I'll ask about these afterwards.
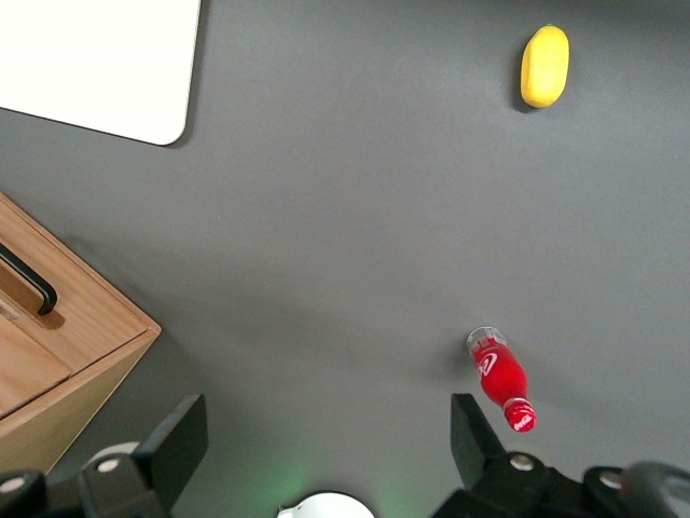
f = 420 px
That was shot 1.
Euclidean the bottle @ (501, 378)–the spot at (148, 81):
0.57 meters
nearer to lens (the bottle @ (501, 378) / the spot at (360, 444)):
The bottle @ (501, 378)
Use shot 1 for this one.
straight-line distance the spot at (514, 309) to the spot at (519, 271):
0.05 meters
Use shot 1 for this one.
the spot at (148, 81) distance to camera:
0.54 meters
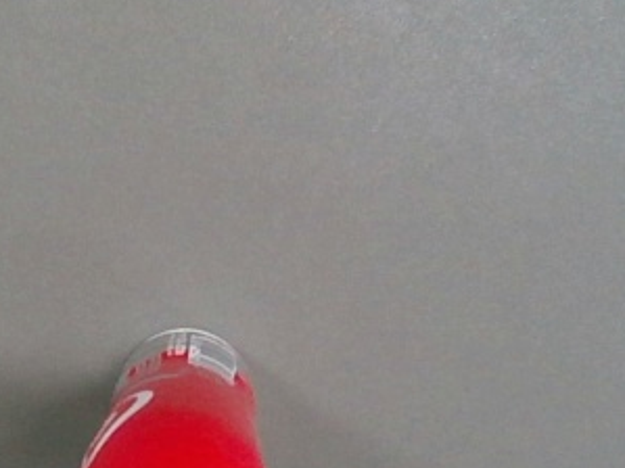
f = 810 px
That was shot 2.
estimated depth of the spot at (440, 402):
0.32 meters
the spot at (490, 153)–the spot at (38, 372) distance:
0.19 meters
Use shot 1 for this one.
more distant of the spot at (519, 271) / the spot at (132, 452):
The spot at (519, 271)
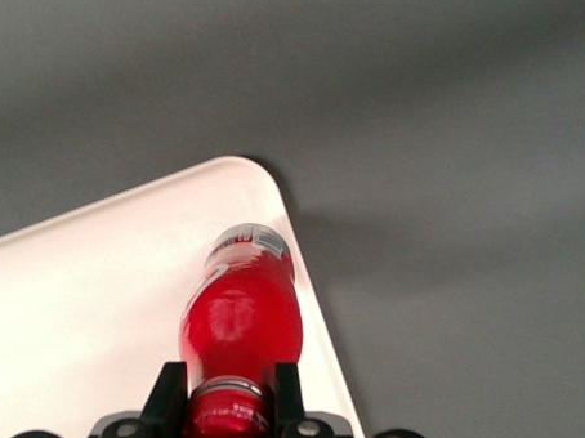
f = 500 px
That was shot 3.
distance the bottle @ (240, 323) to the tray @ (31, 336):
0.27 meters
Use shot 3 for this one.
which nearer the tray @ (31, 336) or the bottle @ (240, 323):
The bottle
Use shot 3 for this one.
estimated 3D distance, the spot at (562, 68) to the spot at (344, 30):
0.14 meters
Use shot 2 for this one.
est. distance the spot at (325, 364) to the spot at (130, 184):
0.10 meters
